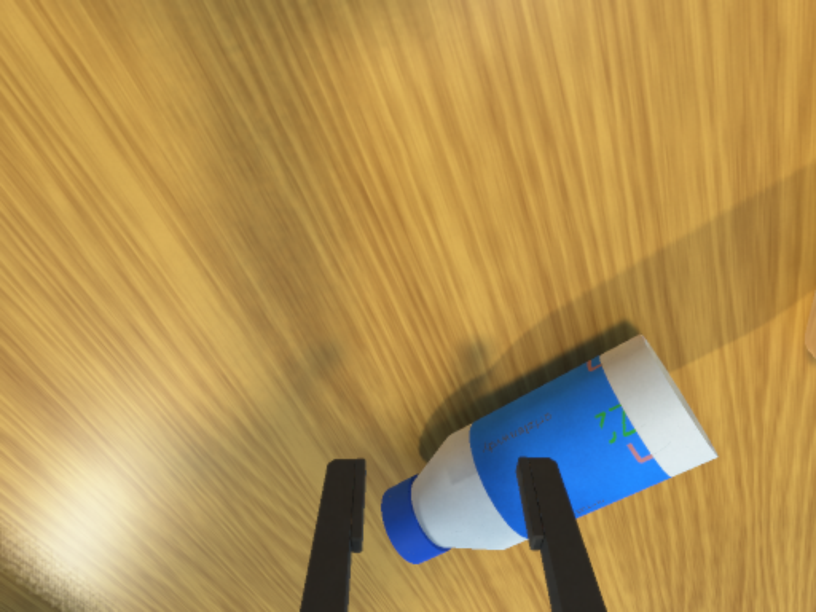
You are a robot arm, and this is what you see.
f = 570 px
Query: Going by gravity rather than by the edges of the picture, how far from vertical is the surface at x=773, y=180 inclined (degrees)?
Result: 90
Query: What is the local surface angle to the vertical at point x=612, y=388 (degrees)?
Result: 15
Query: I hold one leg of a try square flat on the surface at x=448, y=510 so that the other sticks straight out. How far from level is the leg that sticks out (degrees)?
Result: 43
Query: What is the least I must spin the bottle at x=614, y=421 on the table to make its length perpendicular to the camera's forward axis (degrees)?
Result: 38
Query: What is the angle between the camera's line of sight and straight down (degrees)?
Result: 34
